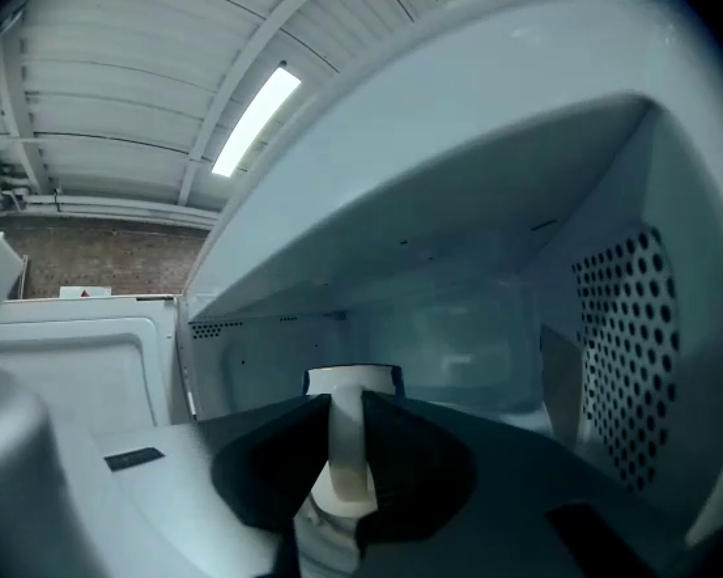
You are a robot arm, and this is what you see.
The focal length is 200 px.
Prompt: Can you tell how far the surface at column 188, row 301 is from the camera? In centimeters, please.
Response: The surface at column 188, row 301 sits about 15.8 centimeters away.

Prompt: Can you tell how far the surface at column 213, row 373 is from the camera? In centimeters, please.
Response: The surface at column 213, row 373 sits about 17.4 centimeters away.

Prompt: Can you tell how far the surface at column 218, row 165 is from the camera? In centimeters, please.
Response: The surface at column 218, row 165 sits about 143.7 centimeters away.

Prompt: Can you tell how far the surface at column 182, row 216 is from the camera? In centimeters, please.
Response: The surface at column 182, row 216 sits about 187.6 centimeters away.

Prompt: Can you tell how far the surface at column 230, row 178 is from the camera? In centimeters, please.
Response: The surface at column 230, row 178 sits about 205.9 centimeters away.

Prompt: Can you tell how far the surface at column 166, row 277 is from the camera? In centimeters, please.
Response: The surface at column 166, row 277 sits about 184.6 centimeters away.

